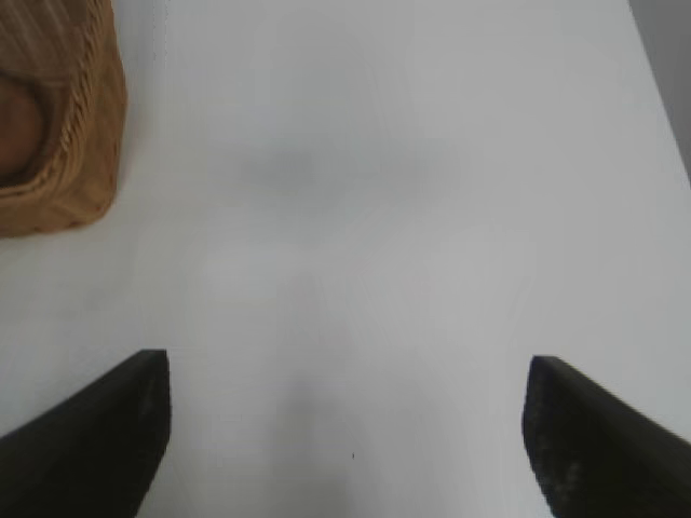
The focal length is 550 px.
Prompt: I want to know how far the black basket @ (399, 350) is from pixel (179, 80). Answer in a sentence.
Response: This photo doesn't show any black basket.

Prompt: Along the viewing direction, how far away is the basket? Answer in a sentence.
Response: I'd estimate 0.329 m.

